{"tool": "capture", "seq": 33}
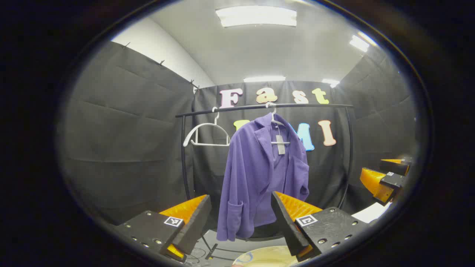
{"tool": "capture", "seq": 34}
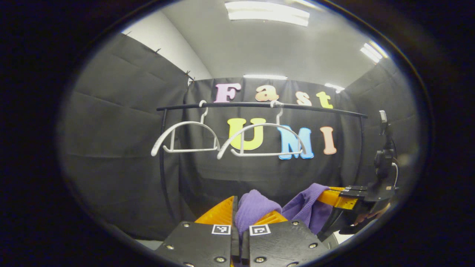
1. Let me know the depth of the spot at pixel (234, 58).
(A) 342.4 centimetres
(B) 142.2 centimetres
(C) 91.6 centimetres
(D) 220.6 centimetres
(D)
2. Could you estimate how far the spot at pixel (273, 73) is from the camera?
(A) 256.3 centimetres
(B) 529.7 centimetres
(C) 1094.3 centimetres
(A)
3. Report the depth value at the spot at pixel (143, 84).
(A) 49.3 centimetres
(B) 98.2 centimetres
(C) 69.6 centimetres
(C)
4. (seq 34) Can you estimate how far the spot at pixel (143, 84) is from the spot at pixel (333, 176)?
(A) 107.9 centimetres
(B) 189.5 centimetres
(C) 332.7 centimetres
(B)
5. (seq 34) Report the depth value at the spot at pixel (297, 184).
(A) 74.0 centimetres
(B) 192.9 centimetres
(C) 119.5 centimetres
(A)
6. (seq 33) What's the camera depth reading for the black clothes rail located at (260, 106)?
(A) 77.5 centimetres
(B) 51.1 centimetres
(B)
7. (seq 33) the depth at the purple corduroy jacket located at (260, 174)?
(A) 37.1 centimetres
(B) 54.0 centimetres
(A)
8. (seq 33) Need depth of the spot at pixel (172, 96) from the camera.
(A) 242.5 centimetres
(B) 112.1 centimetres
(B)
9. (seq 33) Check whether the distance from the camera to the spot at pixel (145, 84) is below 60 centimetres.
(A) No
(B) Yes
(A)
